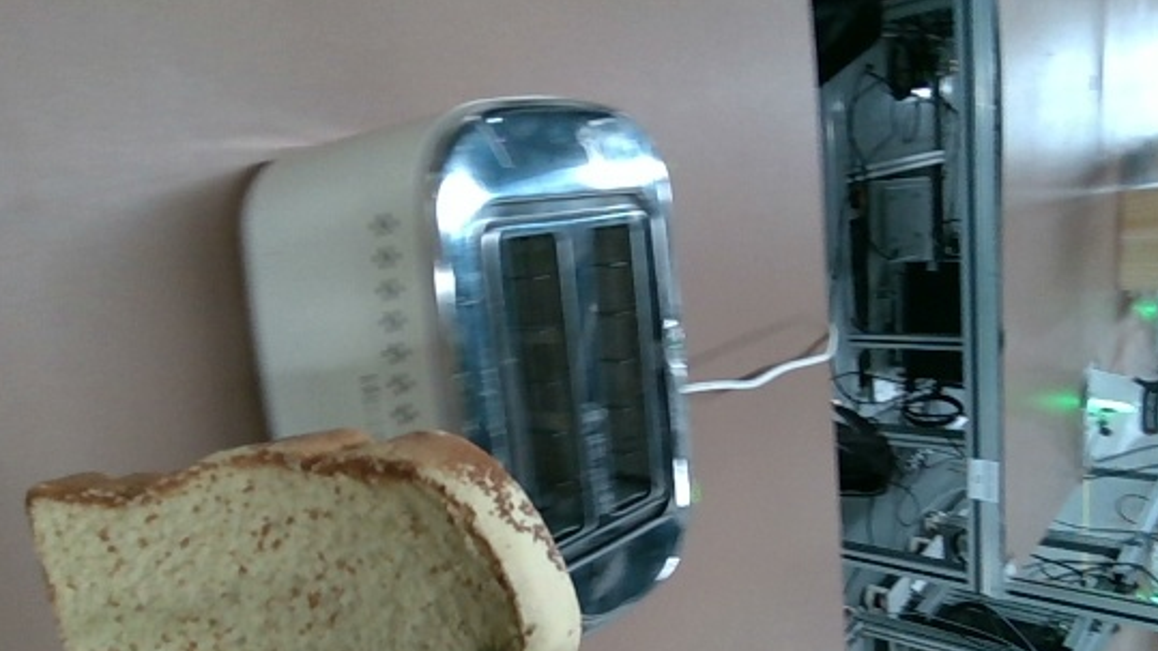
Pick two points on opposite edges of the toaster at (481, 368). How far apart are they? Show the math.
Actual size ≈ 22.2 cm
Endpoints: (263, 390), (684, 348)
Size in pixels = √((684 - 263)² + (390 - 348)²) = 423 px
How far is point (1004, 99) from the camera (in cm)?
137.4
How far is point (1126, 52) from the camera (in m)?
1.983
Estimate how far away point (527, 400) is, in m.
0.365
